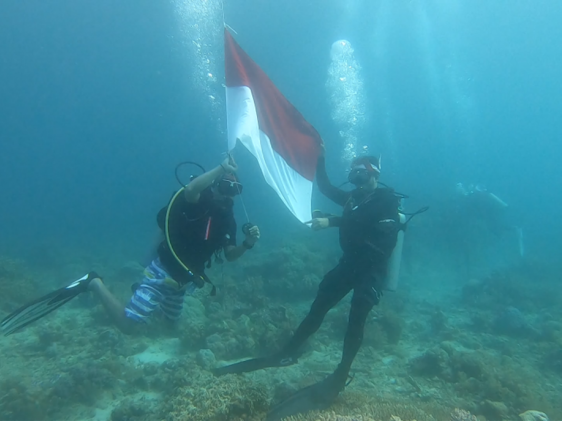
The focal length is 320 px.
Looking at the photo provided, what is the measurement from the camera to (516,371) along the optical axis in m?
6.83

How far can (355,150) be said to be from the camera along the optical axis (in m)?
50.0

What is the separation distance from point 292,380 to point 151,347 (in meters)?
3.82

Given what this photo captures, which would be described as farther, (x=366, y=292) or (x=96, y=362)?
(x=96, y=362)

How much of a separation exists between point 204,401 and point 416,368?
4.90 m

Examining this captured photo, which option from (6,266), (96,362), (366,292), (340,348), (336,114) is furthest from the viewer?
(336,114)

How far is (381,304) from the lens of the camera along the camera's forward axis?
1043 cm

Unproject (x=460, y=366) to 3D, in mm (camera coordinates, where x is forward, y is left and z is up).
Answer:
(6606, -3764, -3263)

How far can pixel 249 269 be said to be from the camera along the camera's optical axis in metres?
13.6

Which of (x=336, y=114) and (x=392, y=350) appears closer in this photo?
(x=392, y=350)

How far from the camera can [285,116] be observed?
6.49 meters

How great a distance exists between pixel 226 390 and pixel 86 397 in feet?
10.8

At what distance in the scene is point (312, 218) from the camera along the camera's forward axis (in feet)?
18.9

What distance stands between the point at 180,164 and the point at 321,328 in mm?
6289

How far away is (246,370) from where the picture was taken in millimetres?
5289

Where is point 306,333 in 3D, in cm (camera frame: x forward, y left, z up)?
(540, -44, -210)

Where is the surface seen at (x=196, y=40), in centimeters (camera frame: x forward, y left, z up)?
(3571, 952, 1921)

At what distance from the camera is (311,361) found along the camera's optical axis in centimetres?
730

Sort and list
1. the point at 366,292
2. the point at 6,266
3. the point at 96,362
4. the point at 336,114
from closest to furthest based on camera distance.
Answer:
the point at 366,292, the point at 96,362, the point at 6,266, the point at 336,114

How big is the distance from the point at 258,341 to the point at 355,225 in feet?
13.6

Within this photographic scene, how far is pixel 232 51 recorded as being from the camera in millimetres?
5612

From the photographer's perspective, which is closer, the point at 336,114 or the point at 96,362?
the point at 96,362

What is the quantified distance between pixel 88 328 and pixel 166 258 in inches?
251
